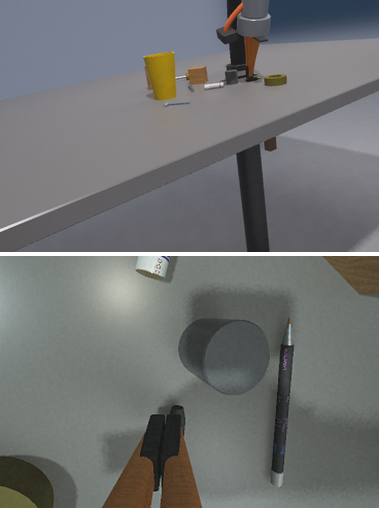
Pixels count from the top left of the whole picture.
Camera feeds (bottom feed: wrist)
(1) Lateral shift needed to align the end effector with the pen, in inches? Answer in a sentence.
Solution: Measured left/right from the fingertips, the pen sits 2.9 inches right.
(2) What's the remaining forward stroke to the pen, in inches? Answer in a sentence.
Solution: Looking down the gripper's axis, the fingertips are behind the pen by 1.2 inches.
